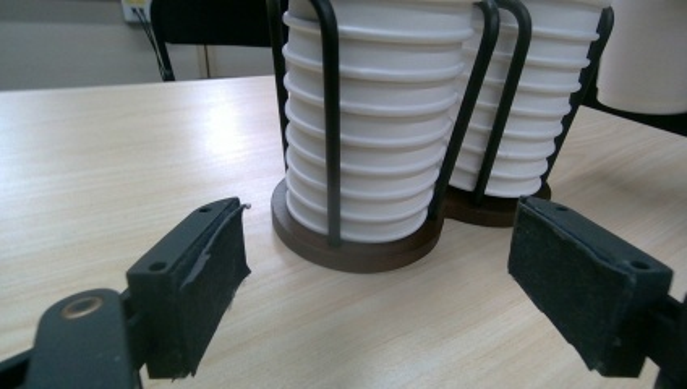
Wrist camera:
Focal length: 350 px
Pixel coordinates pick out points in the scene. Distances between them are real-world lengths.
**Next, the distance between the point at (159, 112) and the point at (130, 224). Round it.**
19 centimetres.

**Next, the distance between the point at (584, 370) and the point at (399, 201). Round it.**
11 centimetres.

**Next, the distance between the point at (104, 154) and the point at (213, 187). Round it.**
10 centimetres.

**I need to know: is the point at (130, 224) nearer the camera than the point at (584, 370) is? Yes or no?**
No.

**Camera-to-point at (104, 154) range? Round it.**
27 centimetres.

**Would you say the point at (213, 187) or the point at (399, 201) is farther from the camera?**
The point at (213, 187).

